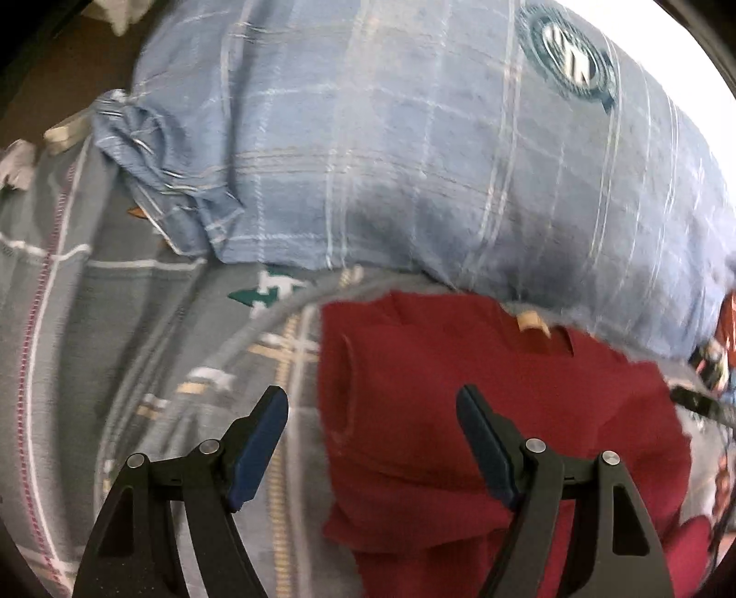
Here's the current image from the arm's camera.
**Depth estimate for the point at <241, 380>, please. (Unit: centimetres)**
16 centimetres

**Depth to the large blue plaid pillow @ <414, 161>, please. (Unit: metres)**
0.23 metres

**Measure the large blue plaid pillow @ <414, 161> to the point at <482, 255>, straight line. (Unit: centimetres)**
11 centimetres

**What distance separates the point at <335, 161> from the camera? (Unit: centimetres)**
23 centimetres

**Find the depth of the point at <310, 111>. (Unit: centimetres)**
21 centimetres

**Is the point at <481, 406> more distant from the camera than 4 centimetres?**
yes

